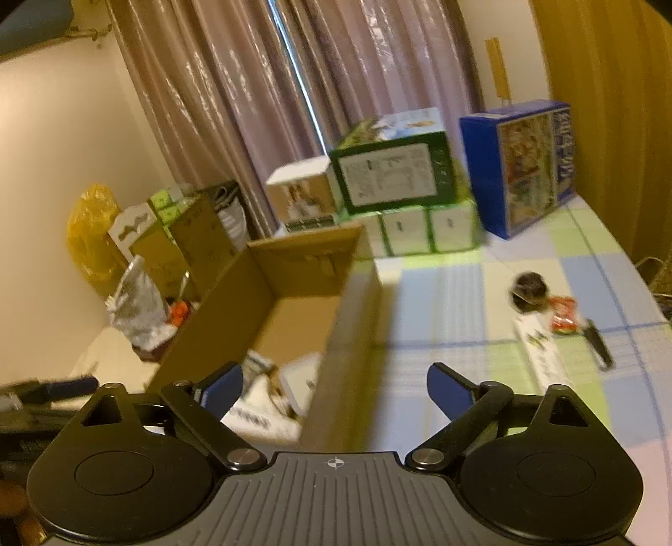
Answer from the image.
what is distance of the spot at [297, 219] to the camera
=> About 0.653 meters.
Estimate the distance from the camera to the spot at [356, 356].
=> About 0.372 meters.
What's the range from the camera to the spot at [400, 161]?
=> About 0.488 meters.
Which one is more in the foreground, the spot at [324, 245] or the spot at [492, 372]?
=> The spot at [492, 372].
Could you check if the spot at [572, 206] is closer to the camera than 1 meter? True or false?
=> True.
If I'm looking through this camera, how far away is the spot at [275, 258]?
=> About 0.549 meters.
Please compute the straight-line distance between the spot at [356, 356] and the spot at [572, 206].
=> About 0.613 meters.
